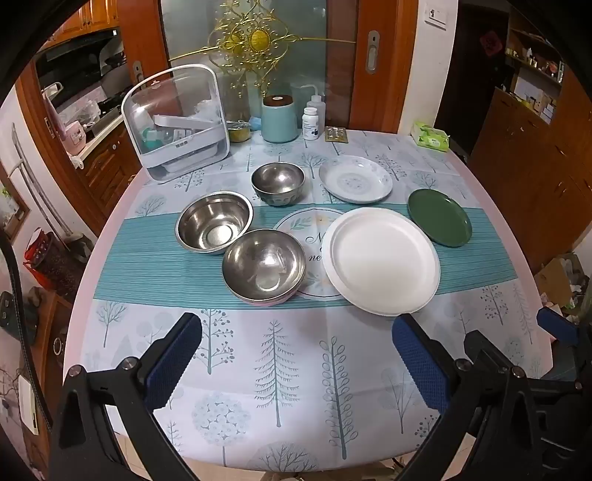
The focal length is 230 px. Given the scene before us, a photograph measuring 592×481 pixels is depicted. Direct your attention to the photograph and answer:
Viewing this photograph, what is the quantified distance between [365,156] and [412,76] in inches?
14.83

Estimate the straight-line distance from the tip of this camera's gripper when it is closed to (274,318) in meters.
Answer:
0.224

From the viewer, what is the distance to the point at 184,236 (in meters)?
0.391

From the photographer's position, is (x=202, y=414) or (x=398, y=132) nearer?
(x=202, y=414)

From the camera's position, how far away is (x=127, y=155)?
1279mm

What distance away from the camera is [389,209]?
445 millimetres

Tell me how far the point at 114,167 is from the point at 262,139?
1.284 meters

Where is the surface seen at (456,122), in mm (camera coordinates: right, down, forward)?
(2186, -1737, 2131)

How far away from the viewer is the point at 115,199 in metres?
1.186

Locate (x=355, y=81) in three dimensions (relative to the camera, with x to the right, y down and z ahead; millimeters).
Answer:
(201, -559, 578)

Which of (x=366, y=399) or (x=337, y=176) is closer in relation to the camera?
(x=366, y=399)

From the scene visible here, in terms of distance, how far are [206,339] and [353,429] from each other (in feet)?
0.852

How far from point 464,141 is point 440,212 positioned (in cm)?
281.6

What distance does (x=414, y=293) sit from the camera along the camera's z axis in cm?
34.2

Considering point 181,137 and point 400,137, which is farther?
point 400,137

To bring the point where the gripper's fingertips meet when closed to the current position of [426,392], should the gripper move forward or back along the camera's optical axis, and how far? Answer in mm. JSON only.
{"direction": "back", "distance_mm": 62}

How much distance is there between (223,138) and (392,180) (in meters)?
0.463

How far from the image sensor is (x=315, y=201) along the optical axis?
1.594ft

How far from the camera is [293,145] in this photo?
631mm

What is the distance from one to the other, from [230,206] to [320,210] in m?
0.186

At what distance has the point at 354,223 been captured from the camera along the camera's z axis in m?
0.440

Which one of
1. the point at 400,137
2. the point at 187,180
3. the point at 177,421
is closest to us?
the point at 177,421

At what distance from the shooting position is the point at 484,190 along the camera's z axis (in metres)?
0.535

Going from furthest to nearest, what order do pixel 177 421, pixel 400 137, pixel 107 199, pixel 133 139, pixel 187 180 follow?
1. pixel 107 199
2. pixel 400 137
3. pixel 187 180
4. pixel 133 139
5. pixel 177 421

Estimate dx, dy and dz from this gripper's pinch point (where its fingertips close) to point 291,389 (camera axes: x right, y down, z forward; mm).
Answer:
(-5, 159, 147)

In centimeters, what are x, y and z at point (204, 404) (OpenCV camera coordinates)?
(-13.2, 22.4, 25.8)

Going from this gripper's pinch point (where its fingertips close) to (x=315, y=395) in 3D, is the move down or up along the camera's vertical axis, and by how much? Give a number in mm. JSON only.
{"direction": "down", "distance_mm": 167}
